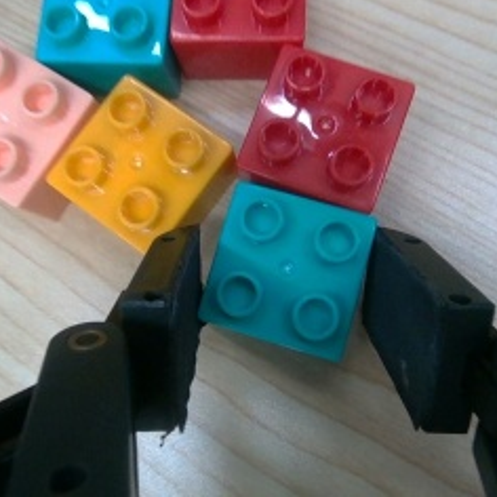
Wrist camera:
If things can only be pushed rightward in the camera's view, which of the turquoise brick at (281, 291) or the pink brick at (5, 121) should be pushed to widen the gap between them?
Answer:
the turquoise brick
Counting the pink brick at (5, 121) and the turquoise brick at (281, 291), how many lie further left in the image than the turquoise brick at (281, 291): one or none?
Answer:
one
